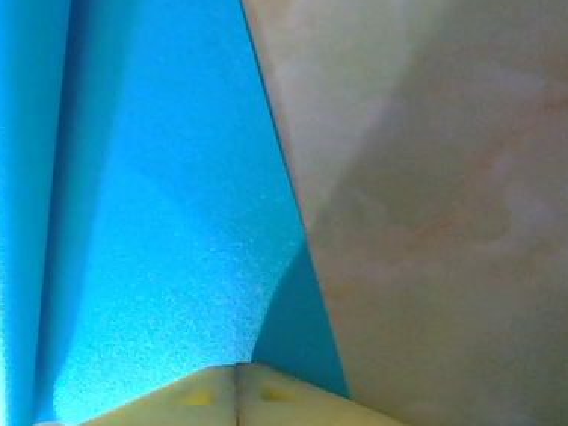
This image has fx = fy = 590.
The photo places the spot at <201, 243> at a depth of 3.4in.
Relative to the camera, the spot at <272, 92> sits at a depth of 2.8in.
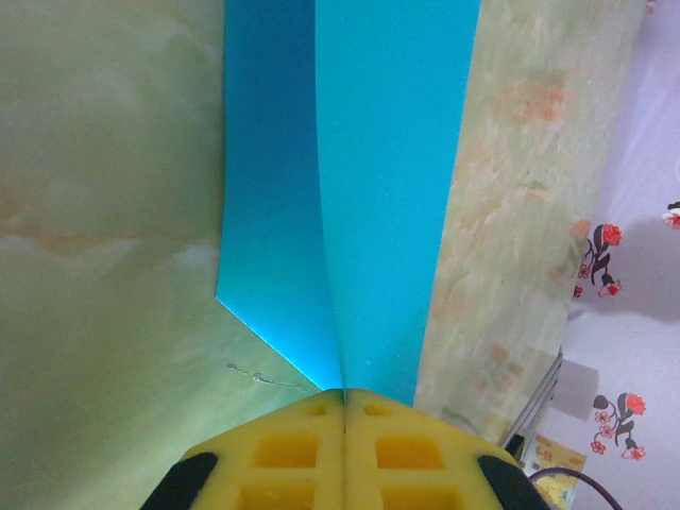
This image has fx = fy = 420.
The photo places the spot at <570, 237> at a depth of 17.4in.
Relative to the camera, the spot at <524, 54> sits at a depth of 8.3in.
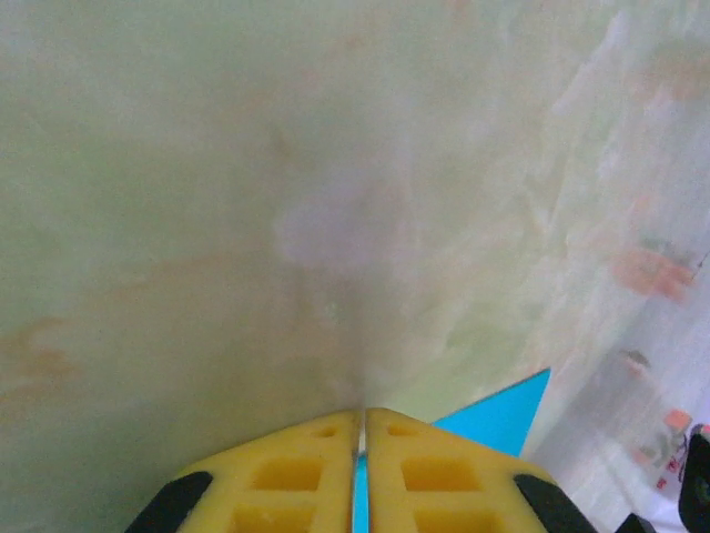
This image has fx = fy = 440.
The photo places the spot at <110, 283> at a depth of 2.1in.
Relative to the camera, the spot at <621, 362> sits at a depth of 8.5in.
